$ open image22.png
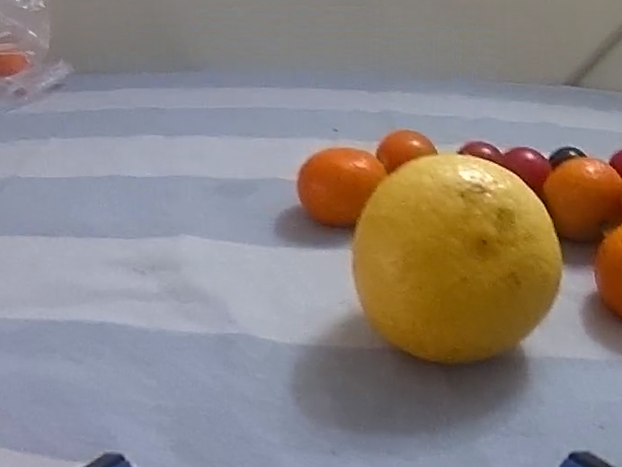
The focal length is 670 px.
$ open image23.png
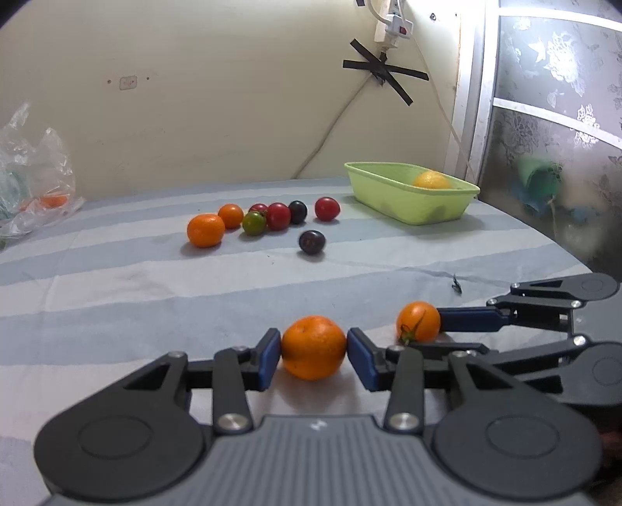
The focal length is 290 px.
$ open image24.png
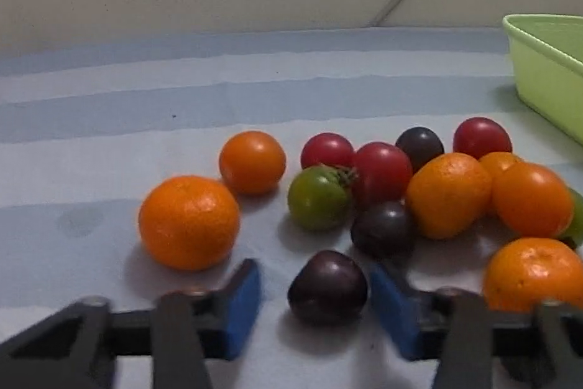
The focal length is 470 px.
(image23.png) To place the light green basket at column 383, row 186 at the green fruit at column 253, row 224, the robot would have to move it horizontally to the left in the image.
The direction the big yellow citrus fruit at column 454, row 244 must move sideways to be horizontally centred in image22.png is left.
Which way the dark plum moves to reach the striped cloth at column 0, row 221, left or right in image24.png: left.
